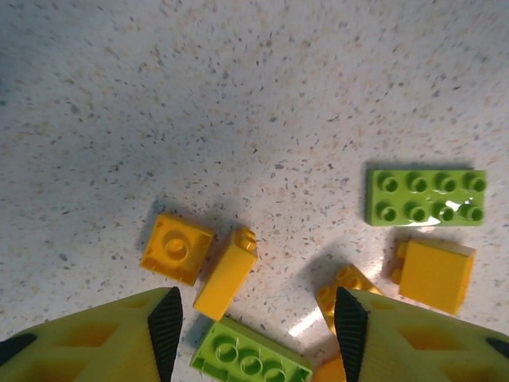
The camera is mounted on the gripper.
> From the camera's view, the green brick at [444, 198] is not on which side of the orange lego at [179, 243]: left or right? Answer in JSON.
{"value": "left"}
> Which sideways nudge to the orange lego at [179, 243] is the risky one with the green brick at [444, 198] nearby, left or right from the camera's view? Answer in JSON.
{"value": "right"}
